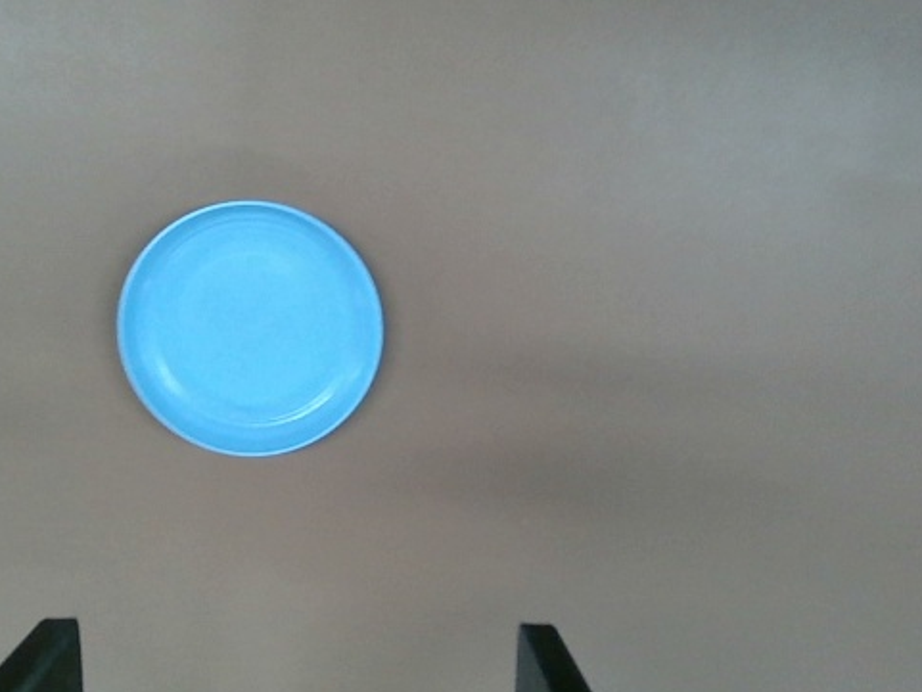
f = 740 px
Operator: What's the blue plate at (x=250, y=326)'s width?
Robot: roughly 20.1 centimeters
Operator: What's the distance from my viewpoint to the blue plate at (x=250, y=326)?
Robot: roughly 58.0 centimeters
